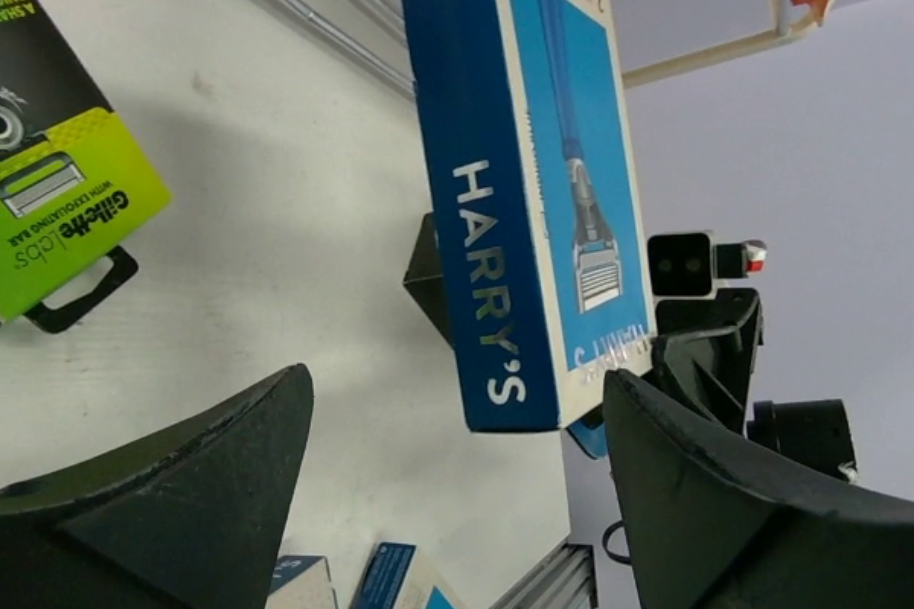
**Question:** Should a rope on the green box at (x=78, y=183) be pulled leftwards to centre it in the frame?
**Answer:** No.

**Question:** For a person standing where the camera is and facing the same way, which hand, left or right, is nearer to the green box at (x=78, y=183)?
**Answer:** Left.

